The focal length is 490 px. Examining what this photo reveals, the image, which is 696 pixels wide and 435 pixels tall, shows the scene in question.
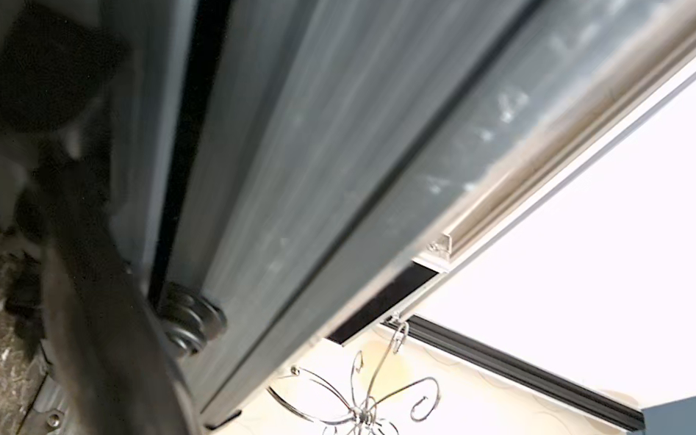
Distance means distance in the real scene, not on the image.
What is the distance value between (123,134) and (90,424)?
0.140ft

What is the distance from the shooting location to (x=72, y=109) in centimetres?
5.6

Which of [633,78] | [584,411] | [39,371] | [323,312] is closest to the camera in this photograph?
[323,312]

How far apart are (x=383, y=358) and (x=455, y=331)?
0.530ft

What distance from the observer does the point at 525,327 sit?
0.915 metres

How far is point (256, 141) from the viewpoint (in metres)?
0.076

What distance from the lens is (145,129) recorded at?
7.5 cm

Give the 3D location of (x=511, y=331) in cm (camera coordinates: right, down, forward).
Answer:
(26.5, 18.6, 93.3)

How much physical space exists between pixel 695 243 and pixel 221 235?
75.9 centimetres

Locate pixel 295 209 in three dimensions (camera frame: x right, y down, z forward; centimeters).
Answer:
(-1.0, -0.1, 8.8)

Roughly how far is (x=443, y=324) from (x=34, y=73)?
0.946 meters

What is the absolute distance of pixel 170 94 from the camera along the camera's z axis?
0.070 meters

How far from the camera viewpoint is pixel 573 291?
82.5cm

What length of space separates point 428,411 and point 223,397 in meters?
0.759

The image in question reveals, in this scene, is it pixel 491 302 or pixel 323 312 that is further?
pixel 491 302

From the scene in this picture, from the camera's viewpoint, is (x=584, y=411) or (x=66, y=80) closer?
(x=66, y=80)

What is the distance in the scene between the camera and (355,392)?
0.842 meters

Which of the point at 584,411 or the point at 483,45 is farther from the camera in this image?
the point at 584,411

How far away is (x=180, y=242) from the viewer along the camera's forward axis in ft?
0.334

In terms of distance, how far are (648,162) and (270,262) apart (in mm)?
636

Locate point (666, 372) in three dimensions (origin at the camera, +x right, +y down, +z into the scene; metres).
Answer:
(0.495, 0.239, 0.936)

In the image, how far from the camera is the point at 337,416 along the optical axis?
80.9cm

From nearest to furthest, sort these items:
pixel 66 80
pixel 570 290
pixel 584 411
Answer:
1. pixel 66 80
2. pixel 570 290
3. pixel 584 411
